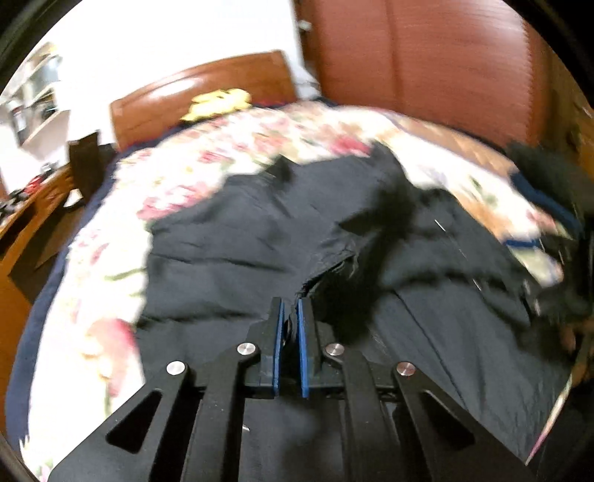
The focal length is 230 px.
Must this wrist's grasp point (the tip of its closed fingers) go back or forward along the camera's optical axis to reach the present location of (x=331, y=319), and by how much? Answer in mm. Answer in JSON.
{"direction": "forward", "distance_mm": 89}

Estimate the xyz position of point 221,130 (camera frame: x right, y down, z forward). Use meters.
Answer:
(-0.394, -0.659, 1.102)

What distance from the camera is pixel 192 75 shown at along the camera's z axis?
1182mm

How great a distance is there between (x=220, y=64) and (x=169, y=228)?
5.260 feet

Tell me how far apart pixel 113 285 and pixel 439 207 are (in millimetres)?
589

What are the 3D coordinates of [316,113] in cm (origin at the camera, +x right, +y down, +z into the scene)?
(12.0, -68.3, 99.9)

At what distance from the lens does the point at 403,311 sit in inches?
8.48

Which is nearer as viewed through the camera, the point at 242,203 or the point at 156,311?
the point at 156,311

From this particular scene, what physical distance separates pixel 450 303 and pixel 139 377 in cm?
37.8

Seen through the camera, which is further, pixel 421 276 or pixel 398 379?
pixel 421 276

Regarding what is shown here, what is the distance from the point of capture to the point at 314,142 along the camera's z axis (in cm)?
68.1

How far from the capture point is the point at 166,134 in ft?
3.96

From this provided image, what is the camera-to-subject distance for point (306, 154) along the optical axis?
2.002ft

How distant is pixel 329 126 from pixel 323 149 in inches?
9.41

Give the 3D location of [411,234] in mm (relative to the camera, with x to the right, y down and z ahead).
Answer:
(164, -21, 283)

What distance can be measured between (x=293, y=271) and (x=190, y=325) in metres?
0.14

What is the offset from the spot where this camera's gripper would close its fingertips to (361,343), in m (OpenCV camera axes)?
(0.066, 0.055, 0.069)

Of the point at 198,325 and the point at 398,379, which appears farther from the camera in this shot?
the point at 198,325

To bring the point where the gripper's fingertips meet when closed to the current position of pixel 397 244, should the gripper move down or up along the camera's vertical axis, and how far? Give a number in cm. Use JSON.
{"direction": "up", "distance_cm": 4.1}

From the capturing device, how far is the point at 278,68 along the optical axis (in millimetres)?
1380

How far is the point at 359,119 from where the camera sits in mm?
740

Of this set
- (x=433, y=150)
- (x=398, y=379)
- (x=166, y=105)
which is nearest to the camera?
(x=398, y=379)

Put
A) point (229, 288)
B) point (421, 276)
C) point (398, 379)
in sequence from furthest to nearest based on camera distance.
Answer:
1. point (229, 288)
2. point (421, 276)
3. point (398, 379)

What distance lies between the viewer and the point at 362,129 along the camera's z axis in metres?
0.68

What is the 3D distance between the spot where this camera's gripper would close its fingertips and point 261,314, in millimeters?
127

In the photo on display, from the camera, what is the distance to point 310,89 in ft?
5.29

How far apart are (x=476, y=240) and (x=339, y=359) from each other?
0.31m
